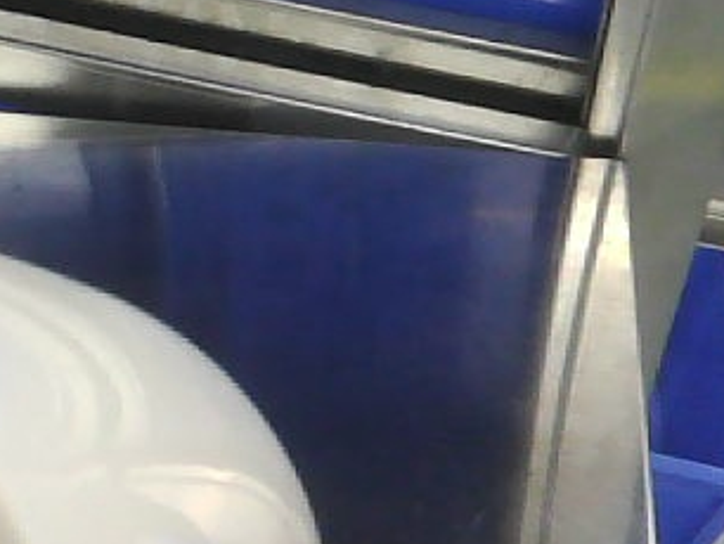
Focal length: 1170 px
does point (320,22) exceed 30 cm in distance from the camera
Yes.
